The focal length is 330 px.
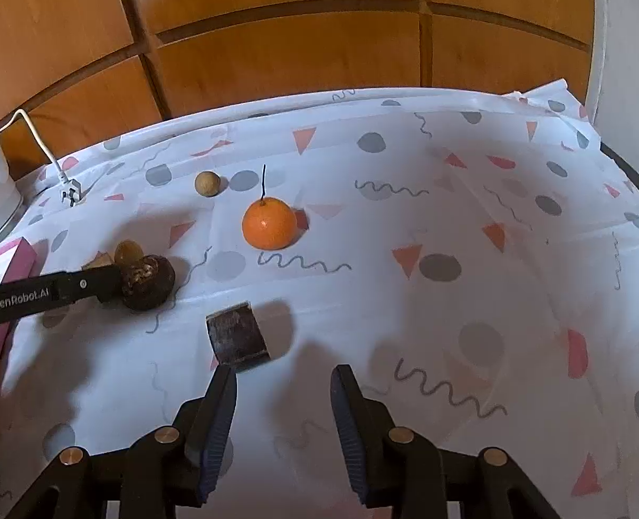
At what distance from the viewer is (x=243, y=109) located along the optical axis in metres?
0.414

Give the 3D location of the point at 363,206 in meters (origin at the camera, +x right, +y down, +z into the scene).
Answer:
(0.038, -0.045, 0.275)

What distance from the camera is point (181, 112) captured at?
1.358 ft

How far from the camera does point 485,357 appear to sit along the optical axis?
16.8cm

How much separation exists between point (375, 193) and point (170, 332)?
205 mm

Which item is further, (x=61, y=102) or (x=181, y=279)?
(x=61, y=102)

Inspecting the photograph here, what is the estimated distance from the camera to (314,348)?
7.16 inches

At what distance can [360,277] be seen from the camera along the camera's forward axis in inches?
8.63

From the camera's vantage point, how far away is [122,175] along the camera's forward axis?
1.199 feet

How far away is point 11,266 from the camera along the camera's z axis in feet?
0.717

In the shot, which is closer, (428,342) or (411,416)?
(411,416)

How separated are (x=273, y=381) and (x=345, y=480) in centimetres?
6.8

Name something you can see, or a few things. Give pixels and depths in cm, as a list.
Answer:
- stem (263,184): 30.8 cm
- table (475,214): 26.0 cm
- dark cut cylinder (237,335): 15.6 cm
- small tan ball (207,183): 29.3 cm

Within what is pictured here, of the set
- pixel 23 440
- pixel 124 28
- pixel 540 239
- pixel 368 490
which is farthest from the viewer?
pixel 124 28

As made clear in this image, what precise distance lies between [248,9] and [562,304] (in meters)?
0.465

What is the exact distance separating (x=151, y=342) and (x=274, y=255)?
0.108 m

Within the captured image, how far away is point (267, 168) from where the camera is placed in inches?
12.84

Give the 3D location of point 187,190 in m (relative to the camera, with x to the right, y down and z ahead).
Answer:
(-0.136, -0.075, 0.315)
